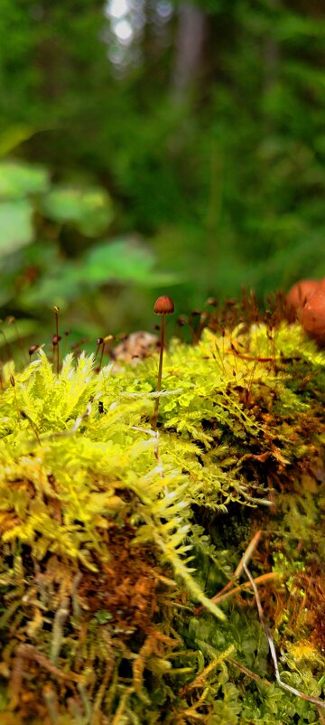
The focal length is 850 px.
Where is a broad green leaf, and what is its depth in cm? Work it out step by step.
Position in the image: (79, 208)
Edges: (42, 201), (112, 216)
Span in pixels = √((112 − 42)² + (216 − 201)²) = 72 px
Physical span ≈ 6.1 cm
Depth = focal length × physical span / span in pixels = 850 × 6.1 / 72 = 72.0 cm
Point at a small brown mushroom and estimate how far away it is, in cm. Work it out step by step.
Position in the image: (162, 309)
Edges: (154, 428), (165, 295)
Span in pixels = √((165 − 154)² + (428 − 295)²) = 133 px
Physical span ≈ 3.3 cm
Depth = focal length × physical span / span in pixels = 850 × 3.3 / 133 = 21.1 cm
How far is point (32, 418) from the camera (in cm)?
20.6
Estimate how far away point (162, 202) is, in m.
0.928
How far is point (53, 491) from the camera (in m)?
0.187
